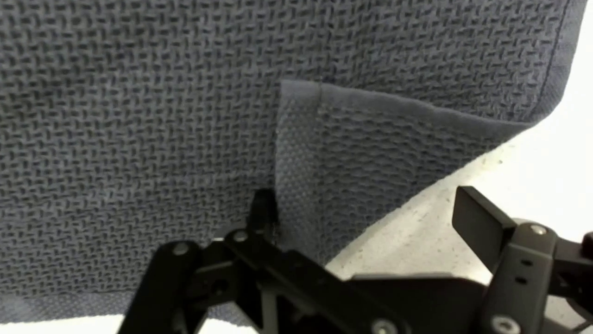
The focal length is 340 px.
Looking at pixel (187, 63) and pixel (184, 157), the camera sits closer to pixel (187, 63).
The real-world distance between pixel (269, 24) and pixel (280, 275) is approximately 8.6 centimeters.
Looking at pixel (496, 36) and pixel (280, 275), what sits nearer the lens is pixel (280, 275).
Relative to the camera, pixel (269, 24) sits at a depth of 12.1 centimeters.
